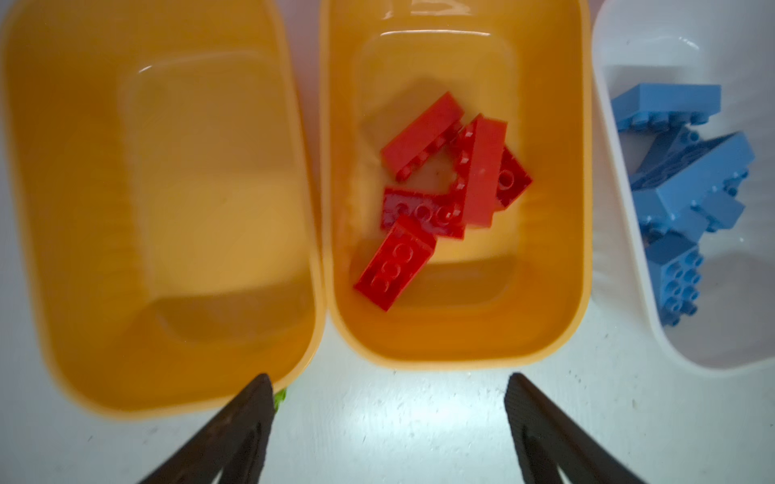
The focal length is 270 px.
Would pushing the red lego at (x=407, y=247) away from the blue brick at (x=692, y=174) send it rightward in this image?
no
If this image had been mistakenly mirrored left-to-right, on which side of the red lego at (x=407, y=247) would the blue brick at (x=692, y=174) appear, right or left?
left
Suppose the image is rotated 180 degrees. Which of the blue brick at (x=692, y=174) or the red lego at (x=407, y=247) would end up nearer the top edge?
the red lego
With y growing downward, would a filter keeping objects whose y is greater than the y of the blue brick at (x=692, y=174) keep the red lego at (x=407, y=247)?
yes
